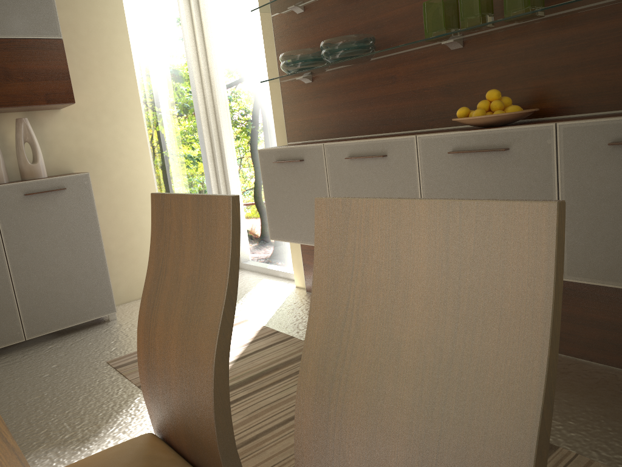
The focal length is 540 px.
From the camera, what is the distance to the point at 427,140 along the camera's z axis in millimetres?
2292

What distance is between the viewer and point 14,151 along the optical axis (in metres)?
3.53

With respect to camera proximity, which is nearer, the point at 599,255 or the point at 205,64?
the point at 599,255

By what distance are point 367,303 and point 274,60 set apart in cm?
314

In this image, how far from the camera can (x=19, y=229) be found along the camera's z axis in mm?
3280

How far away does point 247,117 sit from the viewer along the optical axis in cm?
418

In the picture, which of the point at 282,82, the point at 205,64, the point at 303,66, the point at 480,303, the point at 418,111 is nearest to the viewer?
the point at 480,303

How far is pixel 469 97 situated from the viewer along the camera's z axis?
8.15 feet

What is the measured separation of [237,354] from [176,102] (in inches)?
93.2

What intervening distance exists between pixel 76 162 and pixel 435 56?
2.57 m

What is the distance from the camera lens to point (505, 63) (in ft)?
7.60

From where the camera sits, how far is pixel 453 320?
0.62 metres

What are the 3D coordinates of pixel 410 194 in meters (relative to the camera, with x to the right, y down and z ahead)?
(0.45, -0.18, 2.43)

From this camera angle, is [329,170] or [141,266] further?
[141,266]

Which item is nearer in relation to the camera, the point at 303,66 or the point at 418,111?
the point at 418,111

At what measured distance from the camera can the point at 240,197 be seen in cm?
451

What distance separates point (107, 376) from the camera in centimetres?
278

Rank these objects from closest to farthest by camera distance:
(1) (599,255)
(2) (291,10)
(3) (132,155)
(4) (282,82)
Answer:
(1) (599,255) < (2) (291,10) < (4) (282,82) < (3) (132,155)

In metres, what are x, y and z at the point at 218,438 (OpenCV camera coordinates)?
(-0.17, 0.37, 0.98)

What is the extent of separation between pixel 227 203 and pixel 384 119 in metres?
2.09

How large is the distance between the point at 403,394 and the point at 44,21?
3.49m

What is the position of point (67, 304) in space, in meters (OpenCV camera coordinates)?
(-1.58, 0.46, 3.49)

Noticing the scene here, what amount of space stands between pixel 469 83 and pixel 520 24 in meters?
0.36
